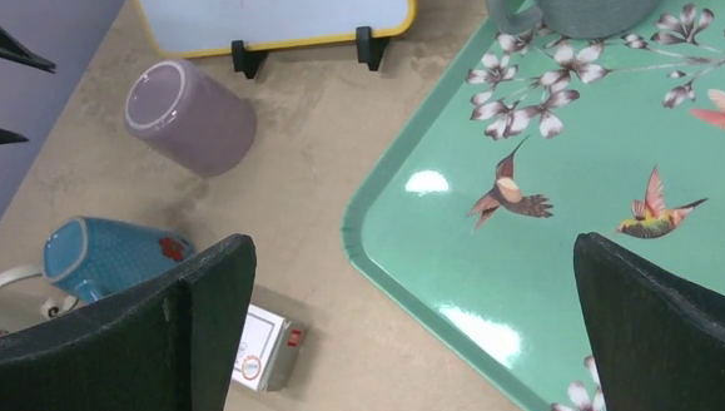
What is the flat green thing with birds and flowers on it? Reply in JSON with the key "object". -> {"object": "tray"}
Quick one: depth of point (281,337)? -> 41.3 cm
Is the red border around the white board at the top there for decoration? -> The border is yellow, not red
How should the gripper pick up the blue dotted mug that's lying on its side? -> Gently, around its body
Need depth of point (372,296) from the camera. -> 42.5 cm
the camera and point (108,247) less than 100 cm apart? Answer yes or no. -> yes
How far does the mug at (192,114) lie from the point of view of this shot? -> 49.0 cm
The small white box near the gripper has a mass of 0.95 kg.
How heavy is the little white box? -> 0.95 kg
